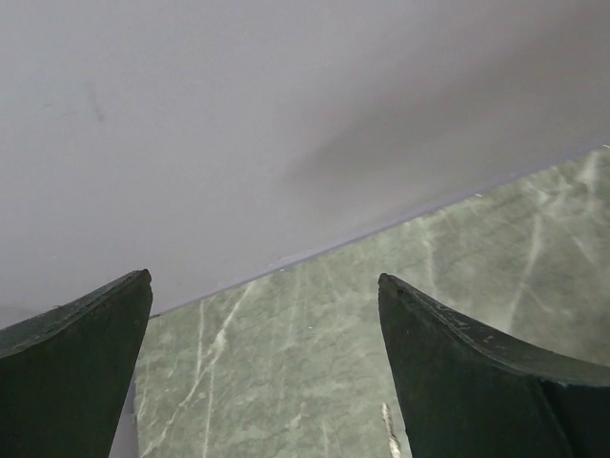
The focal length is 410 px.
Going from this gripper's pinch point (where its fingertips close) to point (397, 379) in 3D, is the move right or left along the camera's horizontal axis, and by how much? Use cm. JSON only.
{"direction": "right", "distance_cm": 4.4}

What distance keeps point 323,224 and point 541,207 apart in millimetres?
137

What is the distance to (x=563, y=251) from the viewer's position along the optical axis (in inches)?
9.73

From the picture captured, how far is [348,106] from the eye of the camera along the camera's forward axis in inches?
7.18

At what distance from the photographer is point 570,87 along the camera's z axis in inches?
7.81

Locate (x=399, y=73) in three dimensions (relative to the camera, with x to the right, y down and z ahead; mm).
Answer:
(38, -63, 169)

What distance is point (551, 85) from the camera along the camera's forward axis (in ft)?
0.636

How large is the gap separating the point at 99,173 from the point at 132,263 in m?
0.136

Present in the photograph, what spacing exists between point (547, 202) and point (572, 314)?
0.067 meters

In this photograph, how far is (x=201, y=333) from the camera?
1.284 feet

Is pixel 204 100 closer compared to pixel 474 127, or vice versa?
pixel 204 100

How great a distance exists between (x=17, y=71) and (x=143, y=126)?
0.157 ft

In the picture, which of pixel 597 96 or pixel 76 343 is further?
pixel 597 96

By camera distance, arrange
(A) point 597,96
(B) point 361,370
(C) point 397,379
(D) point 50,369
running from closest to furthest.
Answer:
(D) point 50,369 < (C) point 397,379 < (A) point 597,96 < (B) point 361,370

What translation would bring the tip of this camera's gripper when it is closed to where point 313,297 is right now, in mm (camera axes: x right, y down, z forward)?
(21, 36, 184)

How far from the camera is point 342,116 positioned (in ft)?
0.618

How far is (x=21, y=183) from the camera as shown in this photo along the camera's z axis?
0.189 meters

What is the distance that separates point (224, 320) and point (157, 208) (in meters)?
0.172

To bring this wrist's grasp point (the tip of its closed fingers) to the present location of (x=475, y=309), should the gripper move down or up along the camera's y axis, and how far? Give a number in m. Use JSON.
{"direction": "down", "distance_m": 0.033}

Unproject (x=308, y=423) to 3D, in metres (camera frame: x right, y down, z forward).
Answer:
(0.002, 0.148, 0.313)

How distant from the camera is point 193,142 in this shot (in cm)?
18.6

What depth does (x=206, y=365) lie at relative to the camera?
1.248ft

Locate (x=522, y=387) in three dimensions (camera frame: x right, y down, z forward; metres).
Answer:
(0.033, 0.024, 0.063)

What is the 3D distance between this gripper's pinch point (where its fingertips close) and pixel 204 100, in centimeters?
7.5

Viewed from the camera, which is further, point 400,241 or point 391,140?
point 400,241

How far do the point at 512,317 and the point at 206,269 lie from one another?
22.9cm

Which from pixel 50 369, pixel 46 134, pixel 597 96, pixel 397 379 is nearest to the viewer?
pixel 50 369
